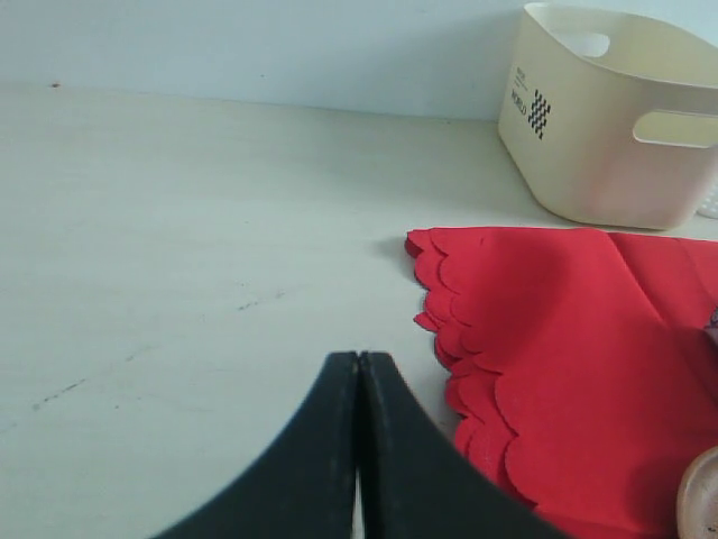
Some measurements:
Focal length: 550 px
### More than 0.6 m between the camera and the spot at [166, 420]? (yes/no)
no

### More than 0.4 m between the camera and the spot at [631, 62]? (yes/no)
yes

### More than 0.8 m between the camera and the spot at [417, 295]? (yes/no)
no

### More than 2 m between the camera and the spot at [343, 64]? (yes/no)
no

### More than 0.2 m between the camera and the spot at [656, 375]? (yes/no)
yes

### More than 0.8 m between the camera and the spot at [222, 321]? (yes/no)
no

